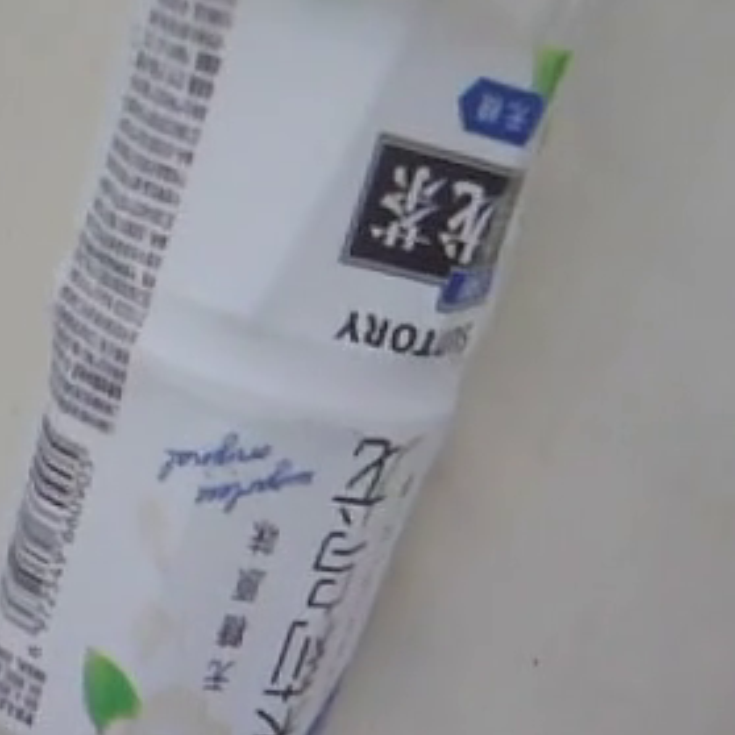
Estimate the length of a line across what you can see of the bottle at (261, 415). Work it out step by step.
Physical span: about 5.9 cm
Opposite edges: (51, 344), (428, 472)
Span in the image = sqrt((428 - 51)^2 + (472 - 344)^2) = 398 px
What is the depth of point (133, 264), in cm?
17.1
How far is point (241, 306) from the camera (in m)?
0.167
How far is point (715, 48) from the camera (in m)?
0.192
